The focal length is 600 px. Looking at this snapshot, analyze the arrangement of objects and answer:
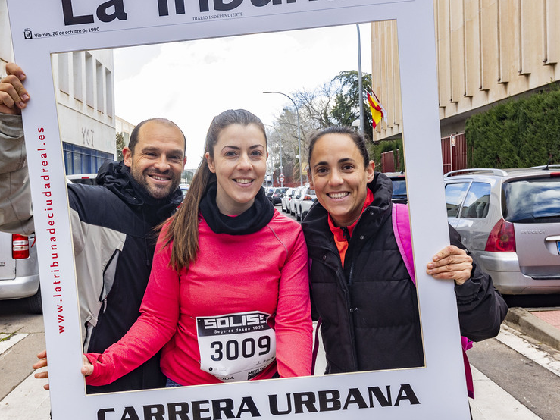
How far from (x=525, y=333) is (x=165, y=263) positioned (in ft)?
18.7

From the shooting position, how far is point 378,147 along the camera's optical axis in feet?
7.18

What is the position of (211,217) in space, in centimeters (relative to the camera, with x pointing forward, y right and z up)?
(181, -21, -2)

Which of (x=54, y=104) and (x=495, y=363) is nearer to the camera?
(x=54, y=104)

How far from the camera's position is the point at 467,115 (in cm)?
2505

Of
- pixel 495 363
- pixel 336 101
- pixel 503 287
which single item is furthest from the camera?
pixel 503 287

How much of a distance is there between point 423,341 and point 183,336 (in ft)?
2.32

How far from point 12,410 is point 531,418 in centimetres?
368

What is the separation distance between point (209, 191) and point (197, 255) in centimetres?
21

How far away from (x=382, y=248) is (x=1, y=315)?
23.3 feet

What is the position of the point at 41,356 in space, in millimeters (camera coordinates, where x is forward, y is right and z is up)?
(1778, -723, -445)

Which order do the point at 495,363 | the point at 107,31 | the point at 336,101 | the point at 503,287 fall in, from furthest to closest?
the point at 503,287
the point at 495,363
the point at 336,101
the point at 107,31

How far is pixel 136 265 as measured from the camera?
6.15 ft

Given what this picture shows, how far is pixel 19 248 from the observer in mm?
6844

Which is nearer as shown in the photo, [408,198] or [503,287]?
[408,198]

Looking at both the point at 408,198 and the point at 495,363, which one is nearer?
the point at 408,198

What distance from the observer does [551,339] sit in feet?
20.0

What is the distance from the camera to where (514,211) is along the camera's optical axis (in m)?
6.97

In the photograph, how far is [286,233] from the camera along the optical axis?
6.04 ft

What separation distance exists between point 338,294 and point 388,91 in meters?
0.64

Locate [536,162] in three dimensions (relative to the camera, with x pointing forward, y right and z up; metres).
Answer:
(17.92, 7.21, 1.35)

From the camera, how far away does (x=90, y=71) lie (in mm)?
1829

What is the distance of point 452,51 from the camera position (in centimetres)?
2343
